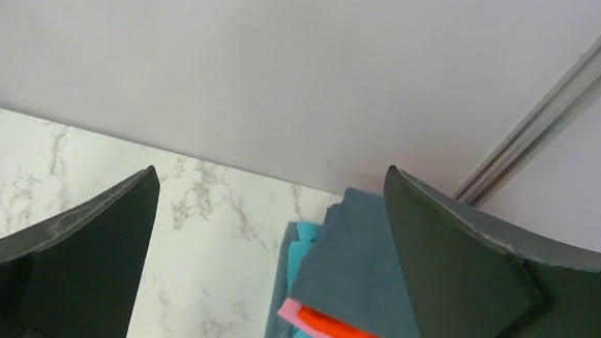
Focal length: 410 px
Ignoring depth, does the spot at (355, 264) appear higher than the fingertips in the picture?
No.
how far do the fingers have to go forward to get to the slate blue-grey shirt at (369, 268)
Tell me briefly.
102 mm more.
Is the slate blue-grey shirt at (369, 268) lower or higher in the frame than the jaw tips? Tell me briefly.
In the frame, the slate blue-grey shirt at (369, 268) appears lower than the jaw tips.
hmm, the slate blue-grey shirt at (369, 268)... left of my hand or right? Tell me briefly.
Should be right.
